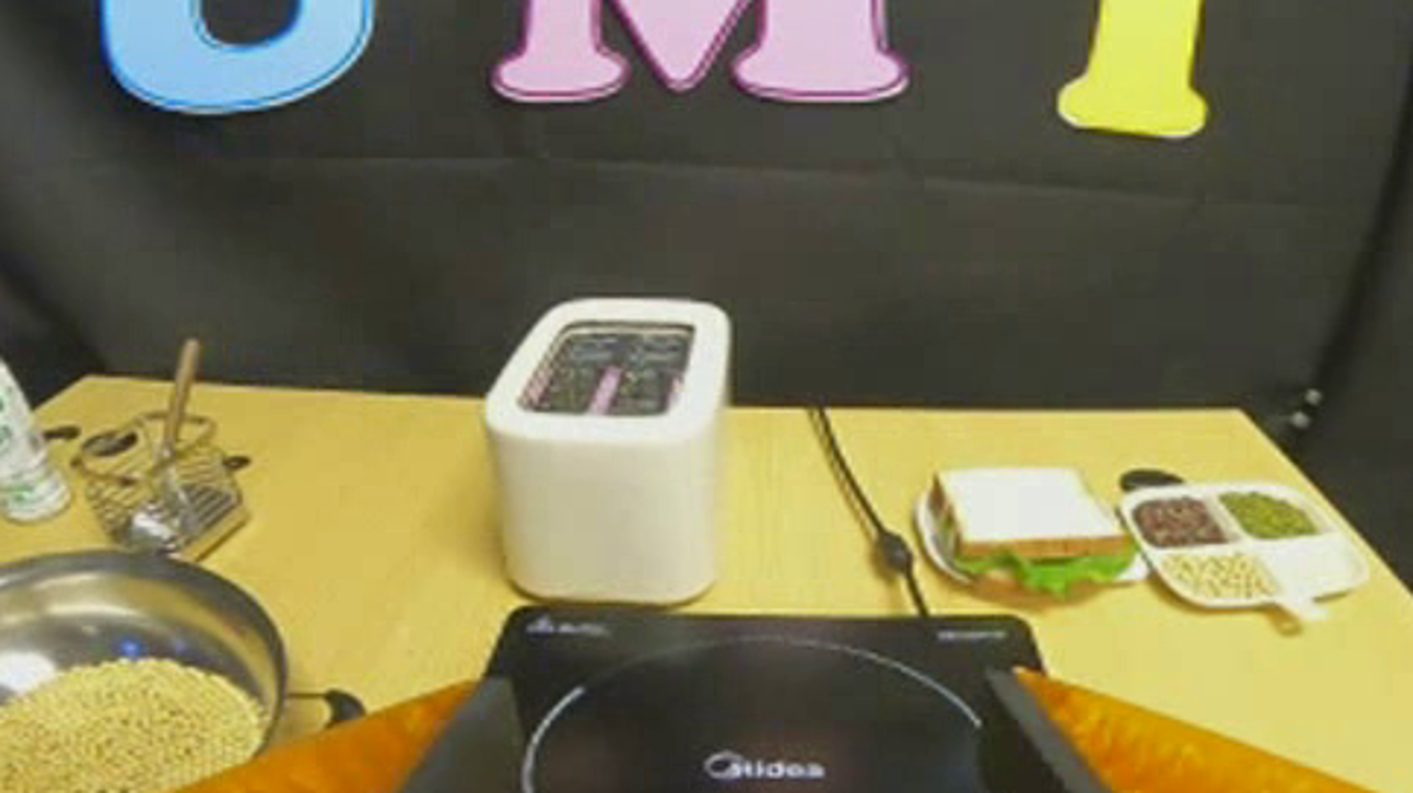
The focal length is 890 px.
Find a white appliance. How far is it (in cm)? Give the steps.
Position in the image: (601, 414)
Opposite edges: (490, 442), (721, 456)
Span in pixels = √((721 - 490)² + (456 - 442)²) = 231 px
Actual span ≈ 11.9 cm
Distance = focal length · actual span / span in pixels = 890 · 11.9 / 231 = 45.8 cm
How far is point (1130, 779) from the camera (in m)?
0.099
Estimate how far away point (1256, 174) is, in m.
0.749
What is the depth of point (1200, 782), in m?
0.095
